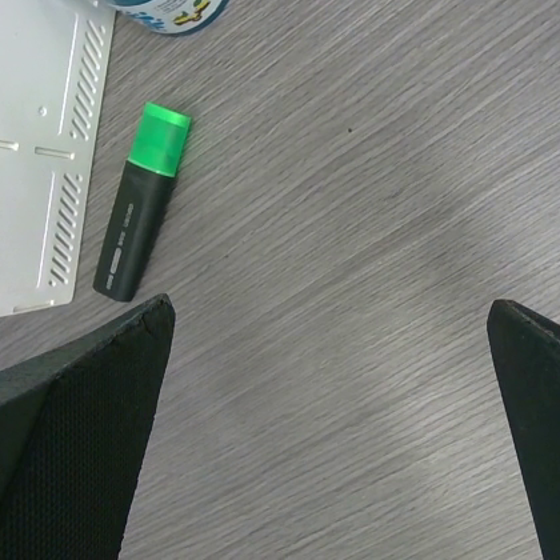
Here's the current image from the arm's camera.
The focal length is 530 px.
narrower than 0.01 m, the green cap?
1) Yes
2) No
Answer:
2
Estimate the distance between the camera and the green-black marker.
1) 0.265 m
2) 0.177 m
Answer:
1
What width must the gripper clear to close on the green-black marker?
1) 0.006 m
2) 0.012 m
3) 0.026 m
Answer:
3
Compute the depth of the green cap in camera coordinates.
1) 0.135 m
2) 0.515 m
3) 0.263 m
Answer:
3
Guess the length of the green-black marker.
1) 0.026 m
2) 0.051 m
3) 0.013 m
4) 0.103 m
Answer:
4
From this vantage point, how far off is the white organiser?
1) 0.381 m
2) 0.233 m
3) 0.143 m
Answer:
2
